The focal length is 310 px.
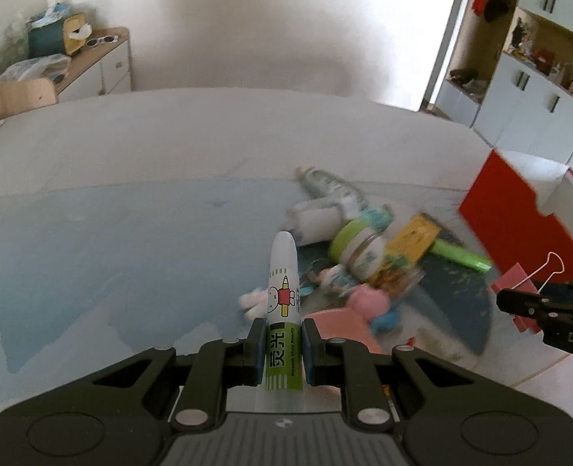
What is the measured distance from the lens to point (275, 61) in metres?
1.124

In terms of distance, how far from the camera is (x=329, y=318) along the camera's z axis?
8.96 inches

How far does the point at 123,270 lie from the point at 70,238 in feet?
0.265

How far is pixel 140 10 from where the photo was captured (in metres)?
0.802

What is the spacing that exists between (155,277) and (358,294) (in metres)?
0.173

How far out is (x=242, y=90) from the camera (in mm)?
543

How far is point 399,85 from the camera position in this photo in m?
1.224

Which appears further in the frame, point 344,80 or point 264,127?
point 344,80

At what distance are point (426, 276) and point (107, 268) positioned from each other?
0.316 metres

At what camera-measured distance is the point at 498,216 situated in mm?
310

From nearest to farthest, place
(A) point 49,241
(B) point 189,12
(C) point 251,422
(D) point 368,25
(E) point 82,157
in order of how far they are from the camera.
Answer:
(C) point 251,422, (A) point 49,241, (E) point 82,157, (B) point 189,12, (D) point 368,25

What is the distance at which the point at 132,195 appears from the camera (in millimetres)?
322

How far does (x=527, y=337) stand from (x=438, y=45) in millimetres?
1155

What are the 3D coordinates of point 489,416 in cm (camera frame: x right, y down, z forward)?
(4.4, 3.8, 4.9)

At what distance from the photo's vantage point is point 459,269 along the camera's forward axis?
0.321m

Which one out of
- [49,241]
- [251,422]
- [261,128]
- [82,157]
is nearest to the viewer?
[251,422]

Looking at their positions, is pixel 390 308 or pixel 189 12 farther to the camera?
pixel 189 12

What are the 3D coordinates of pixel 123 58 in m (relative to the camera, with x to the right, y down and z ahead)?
(-0.574, -0.640, 0.898)

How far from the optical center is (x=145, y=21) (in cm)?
84.1

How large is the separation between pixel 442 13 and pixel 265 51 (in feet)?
2.320

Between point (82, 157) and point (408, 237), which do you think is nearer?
point (408, 237)

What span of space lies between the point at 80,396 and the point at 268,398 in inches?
3.11

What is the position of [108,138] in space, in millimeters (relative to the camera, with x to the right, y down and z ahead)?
(-257, -143, 395)
